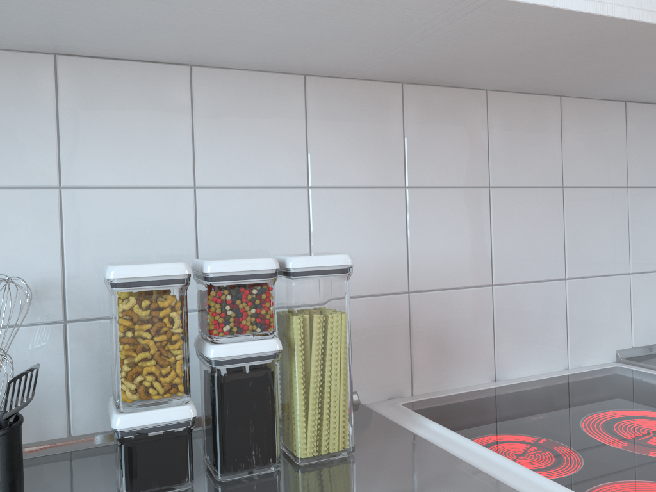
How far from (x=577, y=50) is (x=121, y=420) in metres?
0.81

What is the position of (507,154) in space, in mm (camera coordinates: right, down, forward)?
(379, -164, 1095)

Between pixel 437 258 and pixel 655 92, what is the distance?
586 mm

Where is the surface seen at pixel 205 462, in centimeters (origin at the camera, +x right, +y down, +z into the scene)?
(-13, 28, 71)

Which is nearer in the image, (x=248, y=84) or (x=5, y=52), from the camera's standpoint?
(x=5, y=52)

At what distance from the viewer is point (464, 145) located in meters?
1.05

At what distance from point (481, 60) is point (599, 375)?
636mm

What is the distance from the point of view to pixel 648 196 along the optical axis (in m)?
1.25

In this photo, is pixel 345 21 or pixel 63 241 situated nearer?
pixel 345 21

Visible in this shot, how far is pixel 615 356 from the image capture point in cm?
121

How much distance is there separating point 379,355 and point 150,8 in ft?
2.13

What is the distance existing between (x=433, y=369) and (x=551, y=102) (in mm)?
584

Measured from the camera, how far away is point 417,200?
3.33 feet

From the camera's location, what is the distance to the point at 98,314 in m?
0.80

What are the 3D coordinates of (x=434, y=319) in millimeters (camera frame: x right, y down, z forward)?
(224, 145, 1028)

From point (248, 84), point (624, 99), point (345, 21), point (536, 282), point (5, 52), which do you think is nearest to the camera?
point (345, 21)

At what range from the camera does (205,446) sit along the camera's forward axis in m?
0.71

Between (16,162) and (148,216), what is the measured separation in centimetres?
19

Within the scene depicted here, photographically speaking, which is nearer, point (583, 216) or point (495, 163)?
point (495, 163)

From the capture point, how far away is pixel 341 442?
28.4 inches

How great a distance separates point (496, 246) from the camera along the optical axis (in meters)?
1.08

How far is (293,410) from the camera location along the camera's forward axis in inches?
27.8

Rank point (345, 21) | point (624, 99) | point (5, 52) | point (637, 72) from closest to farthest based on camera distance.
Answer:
point (345, 21) < point (5, 52) < point (637, 72) < point (624, 99)
